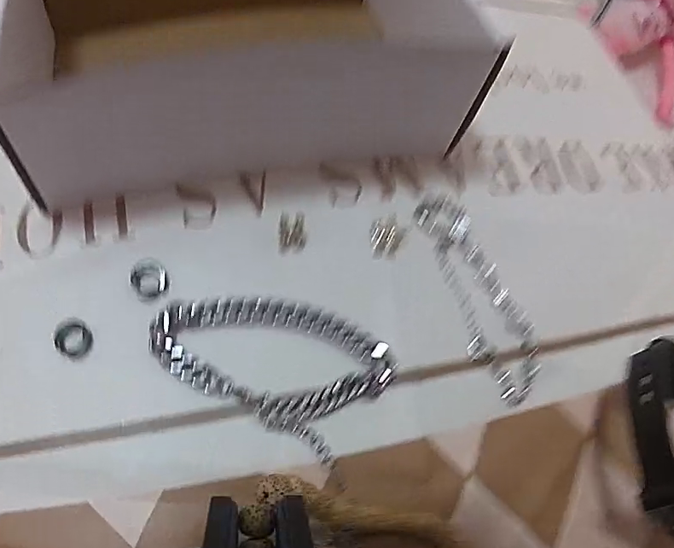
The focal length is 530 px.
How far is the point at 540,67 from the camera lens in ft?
0.949

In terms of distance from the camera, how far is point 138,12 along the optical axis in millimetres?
238

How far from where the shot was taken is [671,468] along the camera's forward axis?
13.8cm

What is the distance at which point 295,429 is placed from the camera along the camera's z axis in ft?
0.571

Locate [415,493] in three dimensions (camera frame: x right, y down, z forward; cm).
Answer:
(3.0, 7.6, 17.3)

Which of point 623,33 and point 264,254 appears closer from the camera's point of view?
point 264,254

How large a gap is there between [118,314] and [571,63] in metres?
0.307

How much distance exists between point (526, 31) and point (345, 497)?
0.991ft

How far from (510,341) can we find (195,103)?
5.84 inches

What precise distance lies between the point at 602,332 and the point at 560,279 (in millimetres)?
31

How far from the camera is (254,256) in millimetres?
199

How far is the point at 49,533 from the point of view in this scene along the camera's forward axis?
5.57 inches

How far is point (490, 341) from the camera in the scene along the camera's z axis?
203mm

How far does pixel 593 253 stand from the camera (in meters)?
0.235

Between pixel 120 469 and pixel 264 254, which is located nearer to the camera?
pixel 120 469

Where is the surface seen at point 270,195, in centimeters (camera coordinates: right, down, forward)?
(-2.6, -3.2, 21.1)

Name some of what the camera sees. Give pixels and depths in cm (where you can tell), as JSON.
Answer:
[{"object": "wooden bead bracelet", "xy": [259, 521]}, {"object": "black watch", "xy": [667, 384], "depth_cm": 15.1}, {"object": "thick silver chain bracelet", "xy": [275, 358]}, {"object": "open cardboard box", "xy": [223, 43]}, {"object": "thinner silver chain", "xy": [484, 307]}]

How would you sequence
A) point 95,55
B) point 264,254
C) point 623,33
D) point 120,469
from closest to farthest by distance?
1. point 120,469
2. point 264,254
3. point 95,55
4. point 623,33
